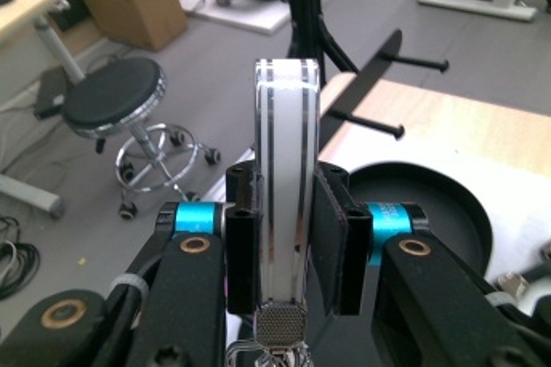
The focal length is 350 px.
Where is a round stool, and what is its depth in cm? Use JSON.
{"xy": [111, 101], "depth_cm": 96.6}
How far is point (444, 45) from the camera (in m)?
1.491
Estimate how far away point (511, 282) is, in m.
0.296
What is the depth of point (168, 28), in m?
1.990
